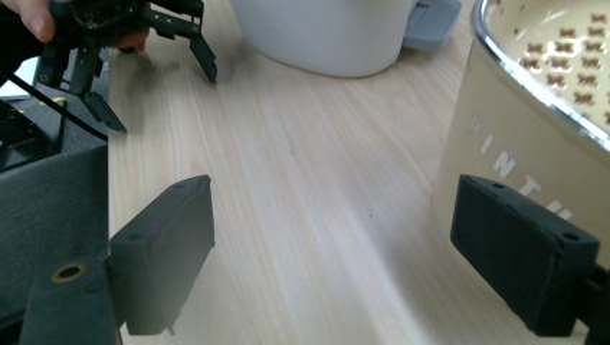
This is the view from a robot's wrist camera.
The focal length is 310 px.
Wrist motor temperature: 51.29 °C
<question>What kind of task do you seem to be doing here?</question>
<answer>Handling containers on a table</answer>
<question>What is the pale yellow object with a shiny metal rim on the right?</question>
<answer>A container with raised lettering</answer>
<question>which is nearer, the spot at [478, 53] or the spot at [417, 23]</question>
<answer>spot at [478, 53]</answer>
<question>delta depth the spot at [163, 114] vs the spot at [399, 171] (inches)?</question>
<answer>2.5</answer>
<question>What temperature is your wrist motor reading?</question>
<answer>51.29 °C</answer>
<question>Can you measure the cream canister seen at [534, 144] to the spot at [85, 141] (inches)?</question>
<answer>60.7</answer>
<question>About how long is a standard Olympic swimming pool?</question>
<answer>50 metres</answer>
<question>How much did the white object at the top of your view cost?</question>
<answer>I can't tell its price from the photo.</answer>
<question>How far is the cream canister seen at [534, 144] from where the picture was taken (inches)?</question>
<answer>3.9</answer>
